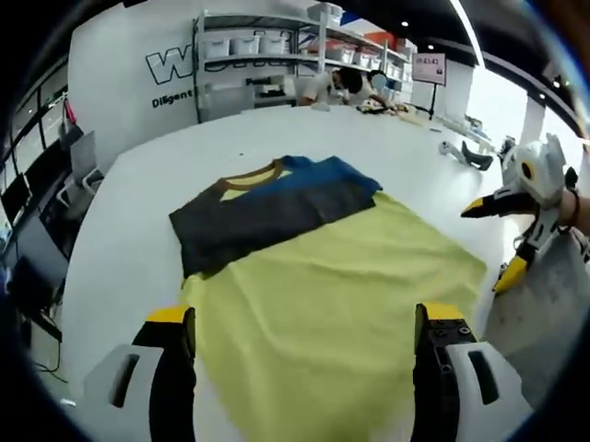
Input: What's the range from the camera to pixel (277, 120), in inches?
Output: Pixel (277, 120) sits about 30.0 in away.
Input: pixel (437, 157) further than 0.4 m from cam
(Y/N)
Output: Y
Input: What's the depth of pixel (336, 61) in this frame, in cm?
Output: Looks like 203.8 cm.
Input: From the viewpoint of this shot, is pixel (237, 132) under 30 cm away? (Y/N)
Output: N
